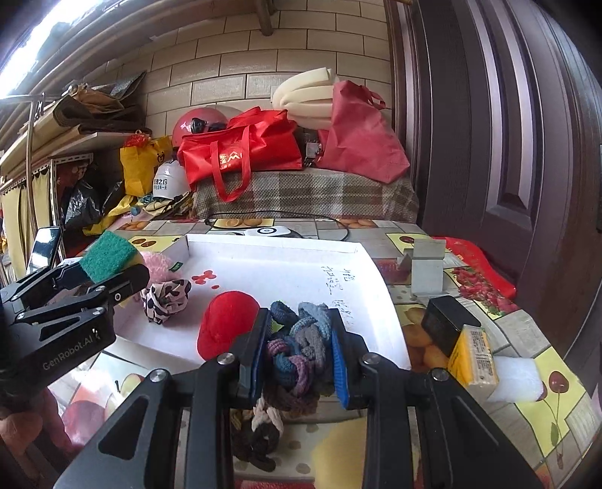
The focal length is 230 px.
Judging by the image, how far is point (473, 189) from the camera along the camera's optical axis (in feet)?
1.978

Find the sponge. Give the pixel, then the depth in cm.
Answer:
(107, 255), 12.5 cm

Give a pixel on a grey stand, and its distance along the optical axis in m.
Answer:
(427, 268), 0.299 m

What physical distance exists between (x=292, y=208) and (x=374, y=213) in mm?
253

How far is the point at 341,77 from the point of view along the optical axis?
809 millimetres

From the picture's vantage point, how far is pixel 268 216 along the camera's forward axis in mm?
725

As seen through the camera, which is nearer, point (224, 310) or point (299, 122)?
point (224, 310)

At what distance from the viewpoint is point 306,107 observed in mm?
663

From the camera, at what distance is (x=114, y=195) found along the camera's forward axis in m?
0.729

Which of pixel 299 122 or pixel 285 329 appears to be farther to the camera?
pixel 299 122

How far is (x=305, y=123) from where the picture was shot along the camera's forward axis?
732 millimetres

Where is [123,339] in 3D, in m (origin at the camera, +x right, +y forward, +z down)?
(-0.149, 0.148, 0.072)

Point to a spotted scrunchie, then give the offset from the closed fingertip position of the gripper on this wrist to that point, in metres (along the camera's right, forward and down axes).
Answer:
(166, 296), offset (-0.137, 0.079, 0.006)

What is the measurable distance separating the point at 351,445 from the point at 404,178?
691 millimetres

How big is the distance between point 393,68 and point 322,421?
3.606 feet

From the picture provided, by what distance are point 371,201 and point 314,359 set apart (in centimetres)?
63.7

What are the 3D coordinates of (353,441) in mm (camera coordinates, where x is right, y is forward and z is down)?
(33, 105, 114)

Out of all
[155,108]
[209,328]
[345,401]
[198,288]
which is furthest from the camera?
[155,108]

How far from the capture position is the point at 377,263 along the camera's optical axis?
0.390 m

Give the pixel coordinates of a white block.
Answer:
[519,379]

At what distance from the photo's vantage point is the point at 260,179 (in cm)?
68.0
